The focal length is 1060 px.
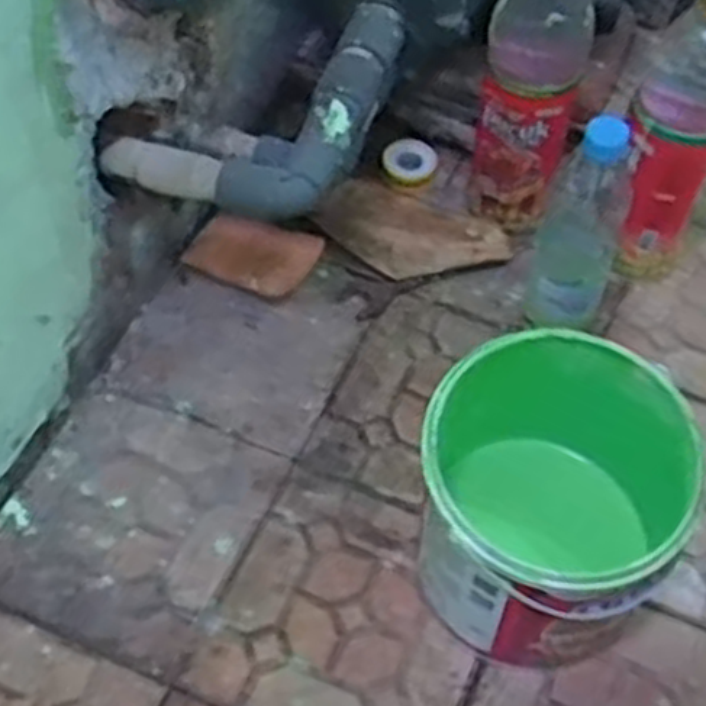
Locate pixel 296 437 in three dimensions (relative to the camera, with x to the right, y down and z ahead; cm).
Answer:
(-4.8, 7.1, 90.6)

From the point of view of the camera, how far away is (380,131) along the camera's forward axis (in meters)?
1.080

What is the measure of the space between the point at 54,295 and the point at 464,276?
0.378 metres

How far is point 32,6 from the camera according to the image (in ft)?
2.185

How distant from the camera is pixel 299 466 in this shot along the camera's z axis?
0.889 metres

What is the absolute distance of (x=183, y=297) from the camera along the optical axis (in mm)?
985

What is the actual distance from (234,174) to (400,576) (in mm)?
337

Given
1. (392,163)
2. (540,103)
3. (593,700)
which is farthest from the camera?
(392,163)

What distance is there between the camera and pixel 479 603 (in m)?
0.725

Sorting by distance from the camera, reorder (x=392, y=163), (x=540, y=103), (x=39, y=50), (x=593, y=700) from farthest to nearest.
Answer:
(x=392, y=163), (x=540, y=103), (x=593, y=700), (x=39, y=50)

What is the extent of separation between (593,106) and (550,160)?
139mm

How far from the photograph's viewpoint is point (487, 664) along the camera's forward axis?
806 mm

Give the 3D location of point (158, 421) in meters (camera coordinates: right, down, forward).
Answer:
(-0.164, 0.057, 0.911)

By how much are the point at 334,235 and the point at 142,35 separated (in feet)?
0.928

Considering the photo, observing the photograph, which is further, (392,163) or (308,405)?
(392,163)

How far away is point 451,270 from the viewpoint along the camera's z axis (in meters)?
0.999

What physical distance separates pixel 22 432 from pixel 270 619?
0.808 ft

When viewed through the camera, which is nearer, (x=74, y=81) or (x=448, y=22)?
(x=74, y=81)

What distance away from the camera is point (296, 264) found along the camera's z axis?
38.89 inches

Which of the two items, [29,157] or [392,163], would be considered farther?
[392,163]

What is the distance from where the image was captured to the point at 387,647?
0.811 metres

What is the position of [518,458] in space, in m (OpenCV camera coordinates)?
(0.131, 0.084, 0.840)

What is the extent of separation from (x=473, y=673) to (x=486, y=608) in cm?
10.2
